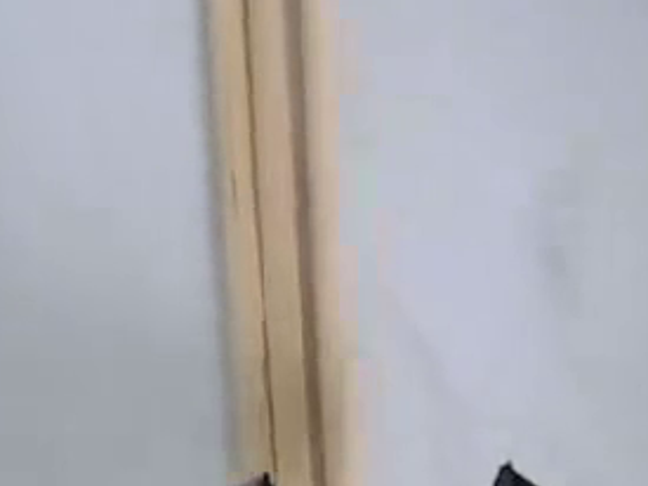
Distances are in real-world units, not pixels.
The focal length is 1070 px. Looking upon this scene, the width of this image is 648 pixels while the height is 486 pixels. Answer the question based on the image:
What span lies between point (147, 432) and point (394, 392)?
1.61 inches

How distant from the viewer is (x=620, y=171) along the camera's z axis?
0.530 ft

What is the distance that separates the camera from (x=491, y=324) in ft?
0.543

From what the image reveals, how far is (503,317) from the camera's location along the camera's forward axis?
6.51 inches

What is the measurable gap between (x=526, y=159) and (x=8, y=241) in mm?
83

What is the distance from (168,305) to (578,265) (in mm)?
64

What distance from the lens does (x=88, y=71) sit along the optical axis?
0.554 feet

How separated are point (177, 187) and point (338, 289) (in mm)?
30

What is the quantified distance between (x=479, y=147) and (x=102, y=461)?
79 mm

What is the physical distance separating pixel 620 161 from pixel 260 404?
0.221ft

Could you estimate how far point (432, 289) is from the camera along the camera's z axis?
0.166m

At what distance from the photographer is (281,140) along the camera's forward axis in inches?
6.56

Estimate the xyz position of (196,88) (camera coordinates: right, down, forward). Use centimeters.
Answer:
(-2.0, -2.4, 16.8)

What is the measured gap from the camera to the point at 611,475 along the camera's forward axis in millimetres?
165

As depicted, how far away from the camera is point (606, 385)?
0.164 m

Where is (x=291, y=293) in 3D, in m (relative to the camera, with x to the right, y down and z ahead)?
(-0.005, 0.008, 0.169)

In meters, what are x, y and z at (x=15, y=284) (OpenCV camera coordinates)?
(-0.050, 0.007, 0.173)

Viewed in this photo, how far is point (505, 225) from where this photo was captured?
0.539ft
